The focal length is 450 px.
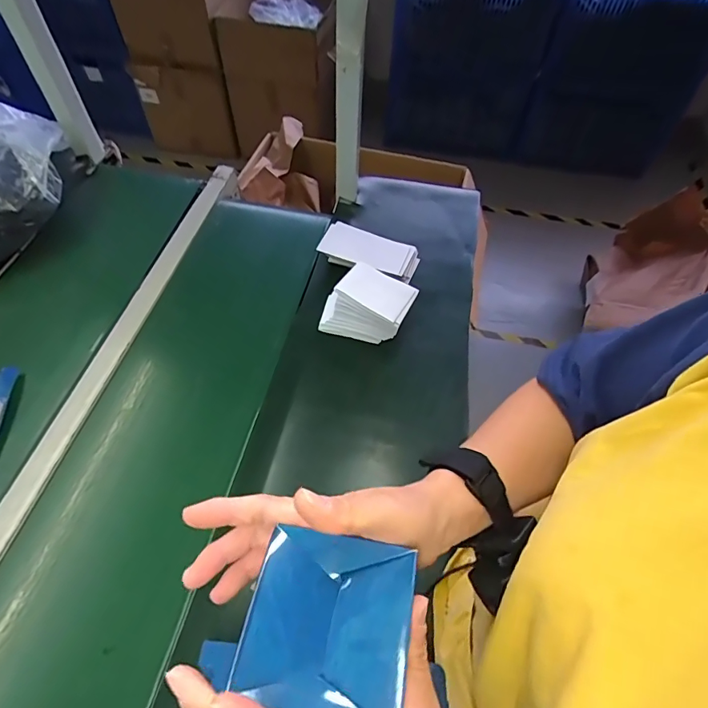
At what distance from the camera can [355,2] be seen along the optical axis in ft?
2.039

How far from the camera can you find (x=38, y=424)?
622 mm

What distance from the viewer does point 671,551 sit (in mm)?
193

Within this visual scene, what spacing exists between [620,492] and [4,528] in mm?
666

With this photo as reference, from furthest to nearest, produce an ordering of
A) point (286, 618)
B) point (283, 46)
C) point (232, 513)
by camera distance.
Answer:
1. point (283, 46)
2. point (232, 513)
3. point (286, 618)

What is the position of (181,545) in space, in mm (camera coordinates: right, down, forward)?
(-238, 264, 615)

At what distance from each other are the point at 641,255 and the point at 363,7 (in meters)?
1.189

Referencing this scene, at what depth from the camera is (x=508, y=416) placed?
35.3 centimetres

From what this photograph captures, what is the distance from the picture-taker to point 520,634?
25.3 cm

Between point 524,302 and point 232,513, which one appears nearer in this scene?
point 232,513

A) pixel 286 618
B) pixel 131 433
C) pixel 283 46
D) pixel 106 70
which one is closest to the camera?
pixel 286 618

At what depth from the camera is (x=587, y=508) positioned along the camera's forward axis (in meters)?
0.235

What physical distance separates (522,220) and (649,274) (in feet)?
1.736

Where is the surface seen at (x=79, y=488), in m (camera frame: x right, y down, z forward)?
(-0.364, 0.179, 0.592)

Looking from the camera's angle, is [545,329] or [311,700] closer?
[311,700]

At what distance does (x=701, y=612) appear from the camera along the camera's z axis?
0.178 meters

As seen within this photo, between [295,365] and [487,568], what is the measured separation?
1.529 ft

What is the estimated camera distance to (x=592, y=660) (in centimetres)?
20.0

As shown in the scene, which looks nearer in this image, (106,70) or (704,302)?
(704,302)

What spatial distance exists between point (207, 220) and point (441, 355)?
0.514 m

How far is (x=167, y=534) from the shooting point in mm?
611

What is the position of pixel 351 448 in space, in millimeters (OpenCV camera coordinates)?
(-3, 136, 644)

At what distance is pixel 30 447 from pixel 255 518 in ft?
1.721
